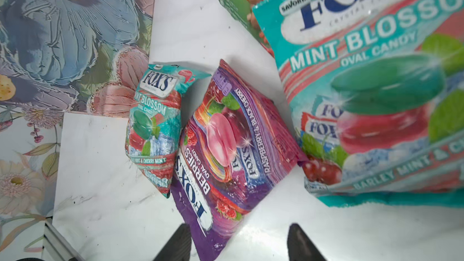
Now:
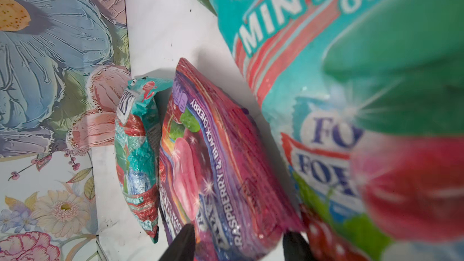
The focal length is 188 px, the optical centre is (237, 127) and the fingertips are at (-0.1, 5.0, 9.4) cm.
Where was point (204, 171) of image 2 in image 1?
[243, 133]
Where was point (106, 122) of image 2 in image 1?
[123, 95]
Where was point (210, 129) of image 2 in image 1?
[251, 107]
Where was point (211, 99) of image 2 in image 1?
[250, 90]
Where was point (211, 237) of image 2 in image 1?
[244, 173]
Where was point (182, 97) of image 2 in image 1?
[227, 86]
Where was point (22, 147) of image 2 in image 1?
[49, 100]
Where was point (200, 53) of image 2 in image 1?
[234, 59]
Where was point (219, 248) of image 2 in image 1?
[250, 179]
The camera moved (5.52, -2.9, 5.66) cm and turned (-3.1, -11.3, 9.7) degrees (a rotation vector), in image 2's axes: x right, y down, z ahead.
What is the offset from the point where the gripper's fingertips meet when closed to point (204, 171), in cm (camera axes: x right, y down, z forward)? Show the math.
In image 1: (243, 133)
Lens distortion: small
Corrected for the turn = (243, 133) rotated by (3.1, 11.3, -9.7) degrees = (281, 119)
Disparity in x = 281 - 204 = 77 px
Pixels from centre = 281 - 237 = 44 px
Depth = (focal length × move right - pixels from centre × move ahead) / disparity = (188 × 5.52 - 44 × 5.66) / 77 = (1037.76 - 249.04) / 77 = 788.72 / 77 = 10.2 cm
Right of the camera = (x - centre x) × depth / focal length = (204 - 237) × 10.2 / 188 = -1.8 cm
Down from the camera = (y - centre y) × depth / focal length = (171 - 127) × 10.2 / 188 = 2.4 cm
Offset = (right, down, depth) - fingertips = (-1.8, 2.4, 10.2) - (-0.1, 5.0, 9.4) = (-1.7, -2.6, 0.8) cm
Between the fingers? no
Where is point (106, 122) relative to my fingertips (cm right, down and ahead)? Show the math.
In image 1: (123, 95)
Lens distortion: small
Corrected for the turn = (123, 95) rotated by (3.1, 11.3, -9.7) degrees = (164, 103)
Disparity in x = 164 - 106 = 58 px
Pixels from centre = 164 - 237 = -73 px
Depth = (focal length × move right - pixels from centre × move ahead) / disparity = (188 × 5.52 - (-73) × 5.66) / 58 = (1037.76 - (-413.18)) / 58 = 1450.94 / 58 = 25.0 cm
Right of the camera = (x - centre x) × depth / focal length = (106 - 237) × 25.0 / 188 = -17.4 cm
Down from the camera = (y - centre y) × depth / focal length = (122 - 127) × 25.0 / 188 = -0.7 cm
Offset = (right, down, depth) - fingertips = (-17.4, -0.7, 25.0) - (-0.1, 5.0, 9.4) = (-17.3, -5.7, 15.6) cm
Between the fingers? no
